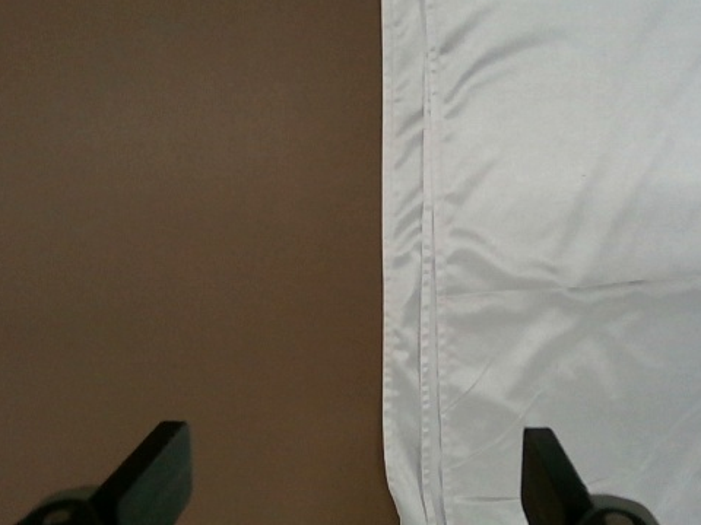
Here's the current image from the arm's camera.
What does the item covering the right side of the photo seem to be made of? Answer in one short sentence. It seems to be made of smooth, slightly shiny fabric.
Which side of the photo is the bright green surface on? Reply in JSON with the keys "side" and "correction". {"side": "left", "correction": "The surface there is brown, not bright green."}
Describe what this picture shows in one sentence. A white, creased cloth with a stitched edge lies on the right over a plain brown surface, with two dark gripper fingers poking in at the bottom.
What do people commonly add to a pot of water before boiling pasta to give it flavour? Salt
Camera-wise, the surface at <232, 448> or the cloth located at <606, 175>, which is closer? cloth located at <606, 175>
